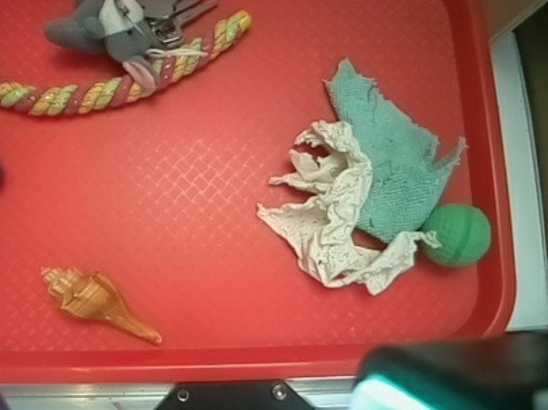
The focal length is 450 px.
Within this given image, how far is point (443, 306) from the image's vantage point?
0.990 ft

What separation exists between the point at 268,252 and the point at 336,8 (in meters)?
0.178

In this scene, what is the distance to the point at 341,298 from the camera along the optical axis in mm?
290

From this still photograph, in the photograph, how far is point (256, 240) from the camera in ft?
0.939

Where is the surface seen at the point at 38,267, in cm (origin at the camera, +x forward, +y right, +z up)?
(25.7, -14.5, -3.7)

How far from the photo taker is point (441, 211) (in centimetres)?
30.3

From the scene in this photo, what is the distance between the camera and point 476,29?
334 millimetres

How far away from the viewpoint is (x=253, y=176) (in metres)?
0.294

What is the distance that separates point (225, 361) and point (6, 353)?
136 millimetres

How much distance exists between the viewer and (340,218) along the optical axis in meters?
0.282

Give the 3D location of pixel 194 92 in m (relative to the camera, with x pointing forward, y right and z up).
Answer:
(0.298, -0.052, 0.074)

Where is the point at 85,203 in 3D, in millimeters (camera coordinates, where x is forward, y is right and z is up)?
(270, -117, 2)

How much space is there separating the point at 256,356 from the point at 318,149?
139mm

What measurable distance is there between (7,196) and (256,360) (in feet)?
0.616

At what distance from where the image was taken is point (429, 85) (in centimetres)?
33.2

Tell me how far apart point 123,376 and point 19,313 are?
78 mm

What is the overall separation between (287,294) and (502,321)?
0.139 metres

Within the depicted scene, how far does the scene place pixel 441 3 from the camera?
0.347m
